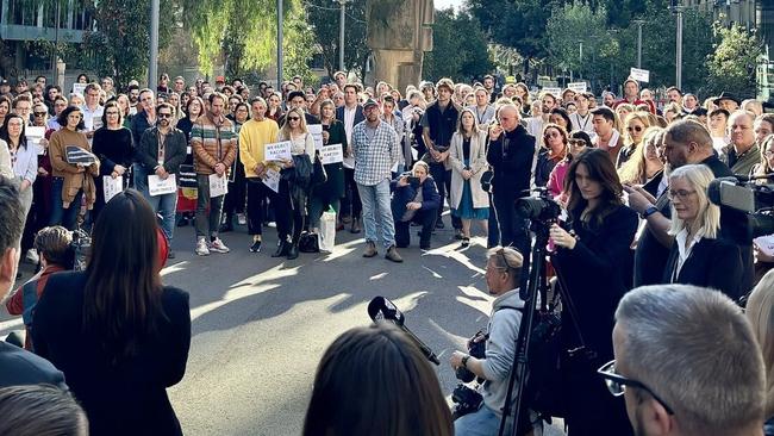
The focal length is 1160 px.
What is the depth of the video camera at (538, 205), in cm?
546.5
